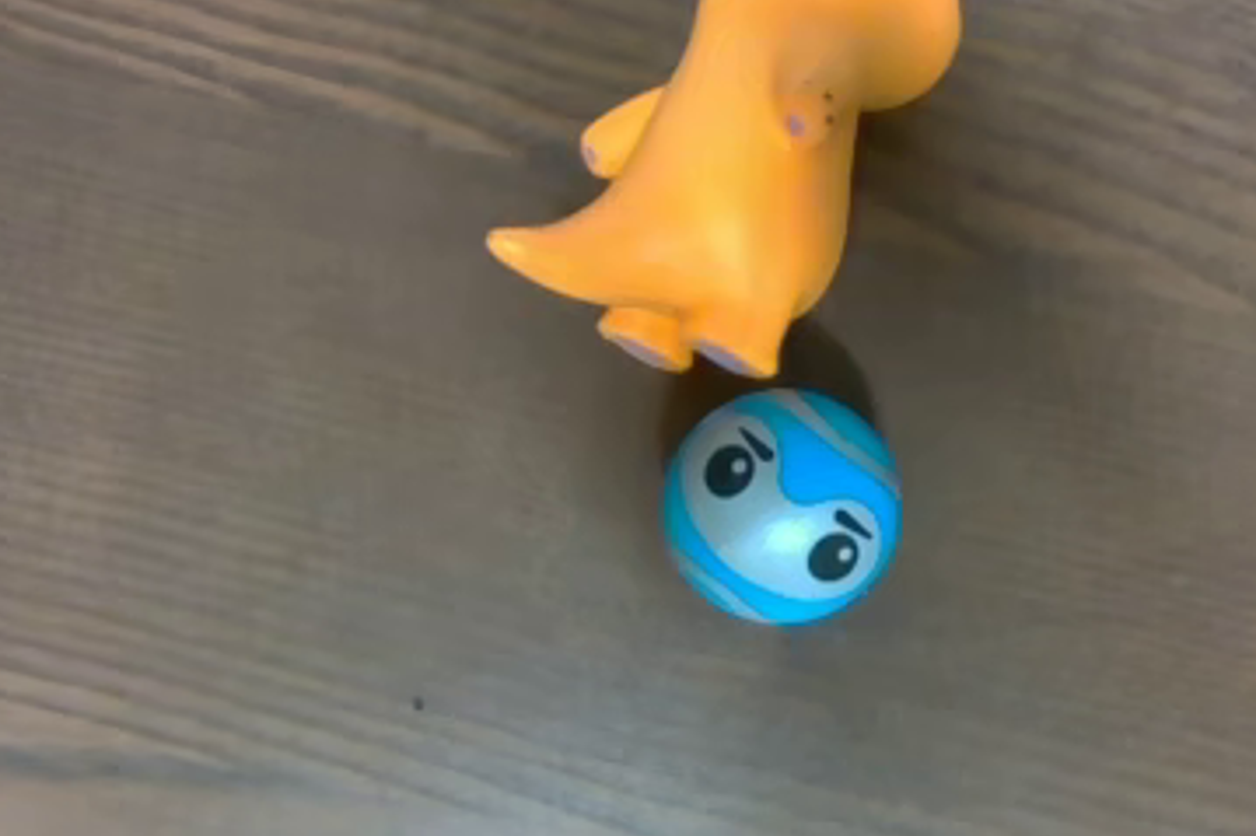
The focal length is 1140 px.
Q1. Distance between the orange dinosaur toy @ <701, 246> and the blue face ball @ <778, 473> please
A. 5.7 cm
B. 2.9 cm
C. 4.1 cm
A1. A

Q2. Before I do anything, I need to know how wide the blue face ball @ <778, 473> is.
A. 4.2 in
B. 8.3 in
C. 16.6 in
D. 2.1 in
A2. D

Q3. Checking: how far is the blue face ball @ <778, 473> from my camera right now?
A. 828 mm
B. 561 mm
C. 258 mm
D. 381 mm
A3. C

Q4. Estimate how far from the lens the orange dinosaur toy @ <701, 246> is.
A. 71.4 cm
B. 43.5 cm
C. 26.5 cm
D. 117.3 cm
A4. C

